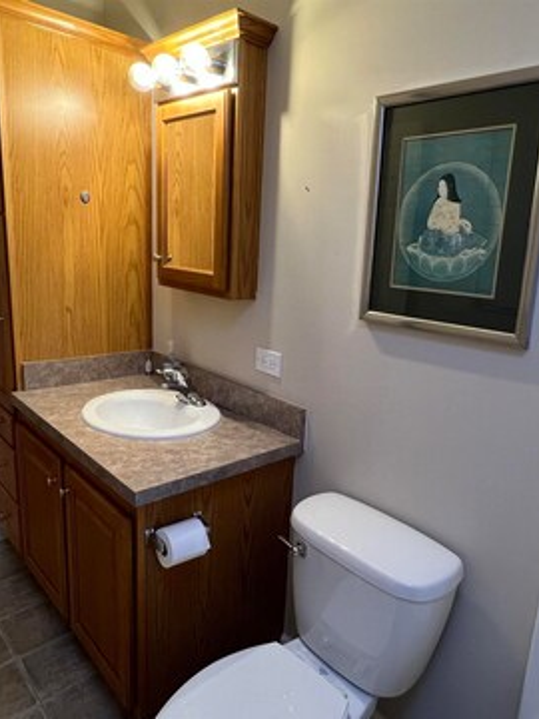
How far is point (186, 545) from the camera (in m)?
1.277
